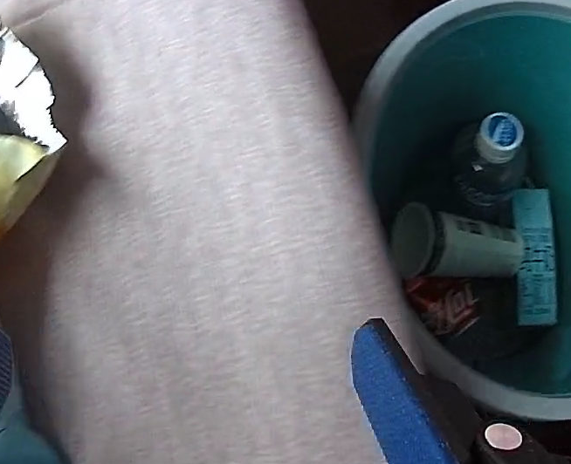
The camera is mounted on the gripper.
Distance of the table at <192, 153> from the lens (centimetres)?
Somewhere near 21.4 cm.
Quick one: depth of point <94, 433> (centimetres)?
About 19.0 cm from the camera.
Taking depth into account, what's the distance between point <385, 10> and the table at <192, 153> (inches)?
Roughly 28.6 in.
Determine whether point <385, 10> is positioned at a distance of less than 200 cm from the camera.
Yes
